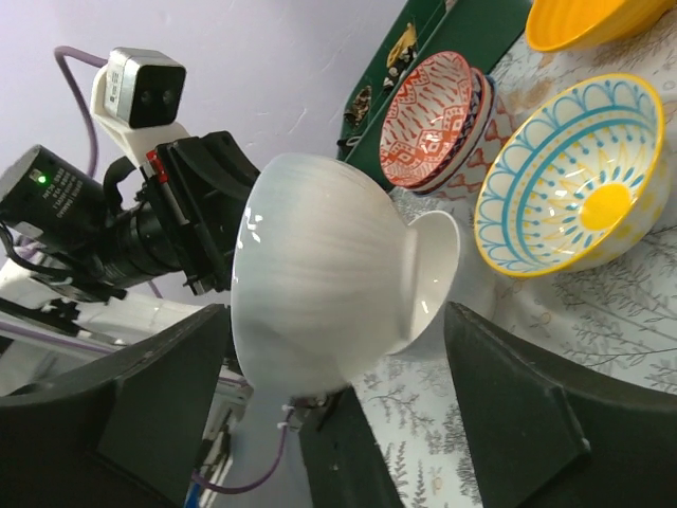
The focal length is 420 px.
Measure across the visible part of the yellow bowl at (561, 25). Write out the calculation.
Actual span ~ 8.7 cm
Edges: (526, 25), (651, 25)
Span in the image = 651 - 526 = 125 px
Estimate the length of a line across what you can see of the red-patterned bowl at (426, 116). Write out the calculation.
Actual span ~ 11.7 cm
Edges: (393, 183), (458, 54)
Span in the image = sqrt((458 - 393)**2 + (183 - 54)**2) = 144 px
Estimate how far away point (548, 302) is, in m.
0.271
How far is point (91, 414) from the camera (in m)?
0.069
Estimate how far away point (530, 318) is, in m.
0.279
